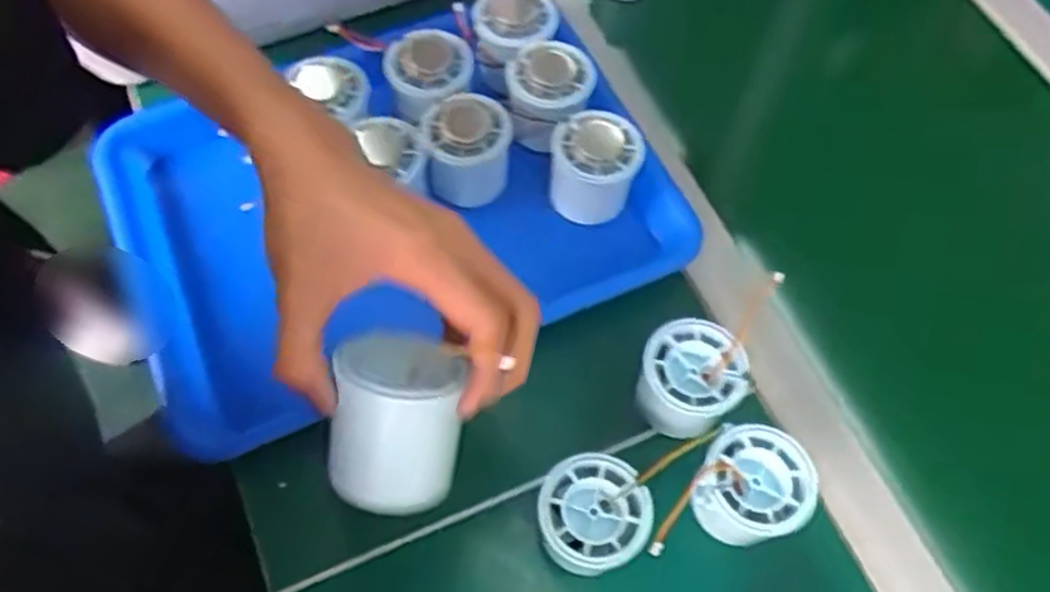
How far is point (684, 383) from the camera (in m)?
0.420
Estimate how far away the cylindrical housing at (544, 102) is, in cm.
52.4
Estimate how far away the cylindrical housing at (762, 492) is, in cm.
41.7
